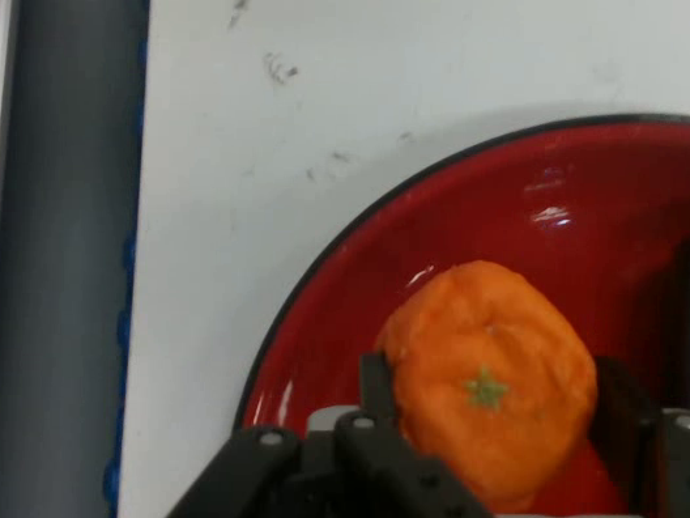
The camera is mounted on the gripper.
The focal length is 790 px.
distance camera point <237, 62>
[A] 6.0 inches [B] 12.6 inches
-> [B] 12.6 inches
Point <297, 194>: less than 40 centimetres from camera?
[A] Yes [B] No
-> [A] Yes
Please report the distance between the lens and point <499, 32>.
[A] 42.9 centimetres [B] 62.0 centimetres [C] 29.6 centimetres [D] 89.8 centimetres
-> [C] 29.6 centimetres
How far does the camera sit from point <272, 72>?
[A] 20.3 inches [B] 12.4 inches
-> [B] 12.4 inches
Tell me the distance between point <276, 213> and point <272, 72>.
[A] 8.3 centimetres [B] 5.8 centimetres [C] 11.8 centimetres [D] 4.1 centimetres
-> [B] 5.8 centimetres
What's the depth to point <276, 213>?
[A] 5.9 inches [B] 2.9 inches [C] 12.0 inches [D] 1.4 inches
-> [C] 12.0 inches
